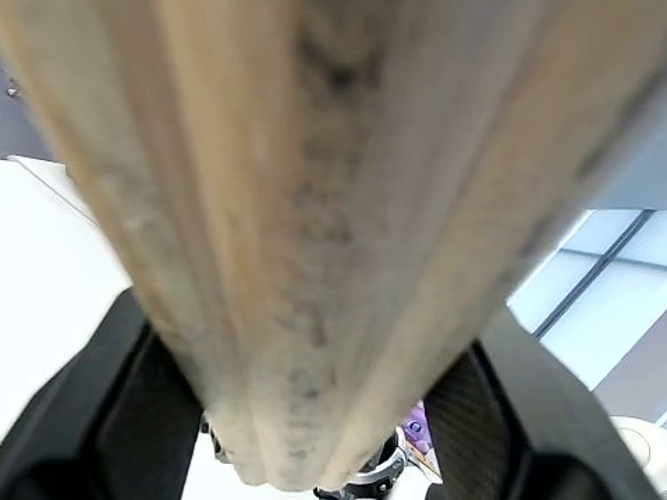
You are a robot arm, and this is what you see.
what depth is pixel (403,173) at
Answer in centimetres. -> 3.8
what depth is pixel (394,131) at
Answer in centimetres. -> 3.5
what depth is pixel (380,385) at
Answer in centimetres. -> 6.6
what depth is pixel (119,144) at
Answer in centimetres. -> 3.7
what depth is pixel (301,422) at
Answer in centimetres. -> 7.4
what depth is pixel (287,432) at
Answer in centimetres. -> 7.9
